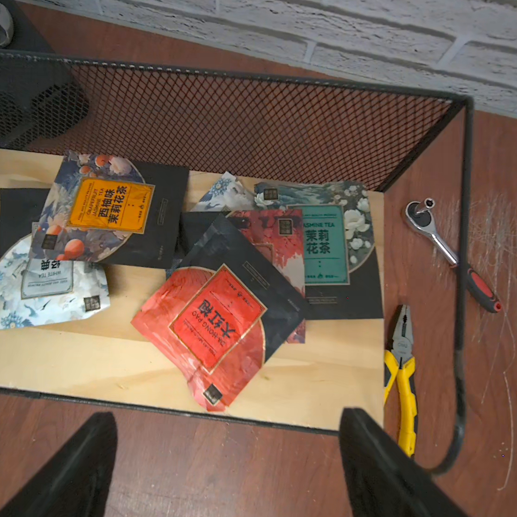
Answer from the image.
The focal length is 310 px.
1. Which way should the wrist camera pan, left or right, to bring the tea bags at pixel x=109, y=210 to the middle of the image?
left
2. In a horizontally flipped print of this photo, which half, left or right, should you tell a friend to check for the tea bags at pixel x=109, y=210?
right
